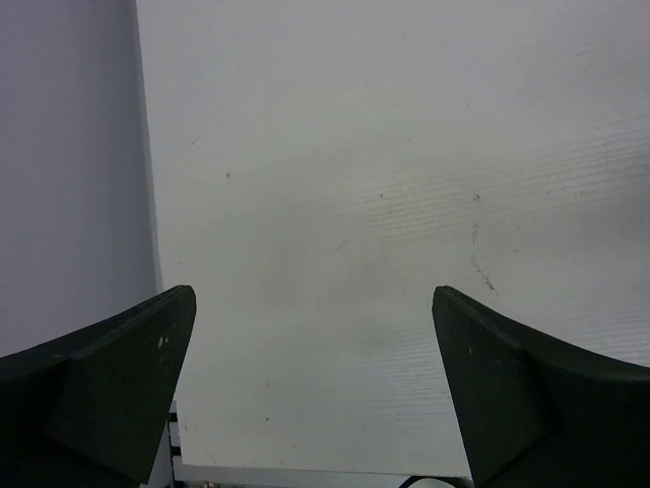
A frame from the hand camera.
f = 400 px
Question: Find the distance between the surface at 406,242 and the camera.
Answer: 25.7 centimetres

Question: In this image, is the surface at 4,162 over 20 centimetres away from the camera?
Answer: yes

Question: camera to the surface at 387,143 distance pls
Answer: 26.3 centimetres

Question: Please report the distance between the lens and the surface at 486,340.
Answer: 9.9 centimetres

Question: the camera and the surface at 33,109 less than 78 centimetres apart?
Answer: yes

